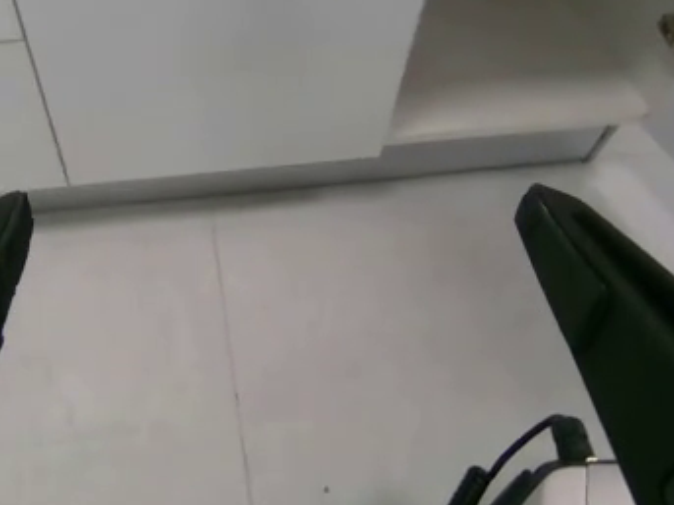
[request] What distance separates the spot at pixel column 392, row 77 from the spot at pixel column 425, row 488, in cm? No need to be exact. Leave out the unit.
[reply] 45
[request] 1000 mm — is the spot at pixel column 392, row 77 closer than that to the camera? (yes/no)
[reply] yes
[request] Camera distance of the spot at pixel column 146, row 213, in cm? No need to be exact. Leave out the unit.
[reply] 87
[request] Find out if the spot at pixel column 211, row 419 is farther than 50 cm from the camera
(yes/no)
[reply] yes
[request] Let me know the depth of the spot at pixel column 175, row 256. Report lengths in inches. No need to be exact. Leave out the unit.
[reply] 33
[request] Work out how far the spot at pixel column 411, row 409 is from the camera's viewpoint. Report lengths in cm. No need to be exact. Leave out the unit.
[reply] 76
